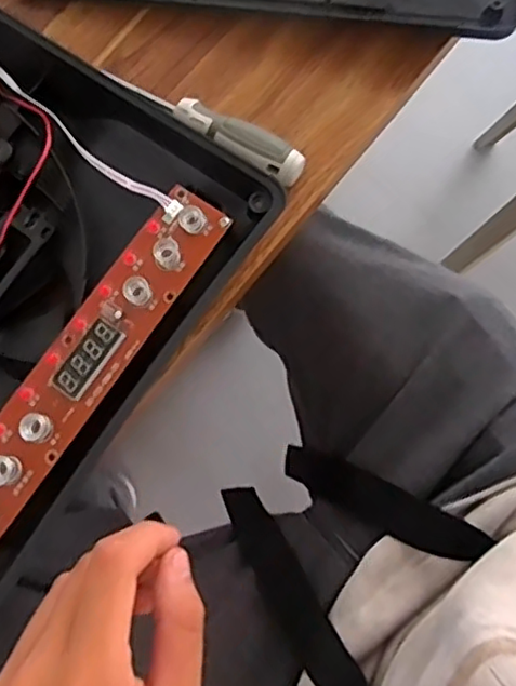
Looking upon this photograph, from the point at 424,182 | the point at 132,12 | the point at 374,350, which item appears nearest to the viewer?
the point at 132,12

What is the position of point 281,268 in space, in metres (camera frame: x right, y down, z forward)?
(0.020, -0.066, 0.587)

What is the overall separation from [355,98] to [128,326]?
21.4cm

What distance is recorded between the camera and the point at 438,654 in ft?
1.223

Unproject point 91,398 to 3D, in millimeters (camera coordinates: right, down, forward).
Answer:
(-87, 28, 352)

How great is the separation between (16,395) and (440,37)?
1.107 feet

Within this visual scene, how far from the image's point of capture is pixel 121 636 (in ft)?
0.835

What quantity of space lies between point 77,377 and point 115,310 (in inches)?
1.56

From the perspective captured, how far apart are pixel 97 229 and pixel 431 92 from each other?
905 millimetres

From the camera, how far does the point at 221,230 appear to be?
0.365 metres

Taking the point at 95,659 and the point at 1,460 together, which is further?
the point at 1,460

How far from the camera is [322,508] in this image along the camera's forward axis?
1.885 ft

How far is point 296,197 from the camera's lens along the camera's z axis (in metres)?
0.418

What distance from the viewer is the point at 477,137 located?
45.28 inches

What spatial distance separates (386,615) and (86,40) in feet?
1.437

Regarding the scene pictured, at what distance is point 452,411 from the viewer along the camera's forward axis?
540 millimetres

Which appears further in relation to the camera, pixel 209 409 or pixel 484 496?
pixel 209 409

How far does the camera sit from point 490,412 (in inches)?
21.09

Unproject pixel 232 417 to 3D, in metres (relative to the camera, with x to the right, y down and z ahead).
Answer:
(-0.043, 0.111, 1.080)

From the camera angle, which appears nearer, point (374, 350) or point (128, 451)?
point (374, 350)

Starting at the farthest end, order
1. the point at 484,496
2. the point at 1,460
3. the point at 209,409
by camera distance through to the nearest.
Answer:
the point at 209,409 > the point at 484,496 > the point at 1,460

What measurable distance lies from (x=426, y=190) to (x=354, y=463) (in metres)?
0.776

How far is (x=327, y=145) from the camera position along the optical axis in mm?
423
